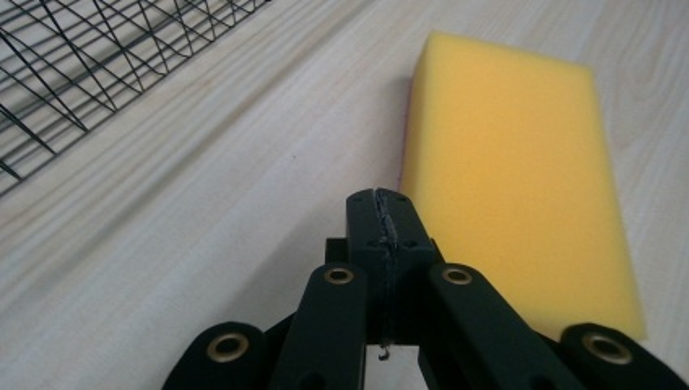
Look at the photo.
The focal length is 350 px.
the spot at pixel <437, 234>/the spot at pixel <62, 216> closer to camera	The spot at pixel <437, 234>.
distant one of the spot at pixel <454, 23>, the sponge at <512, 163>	The spot at pixel <454, 23>.
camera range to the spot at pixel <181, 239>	126 mm.
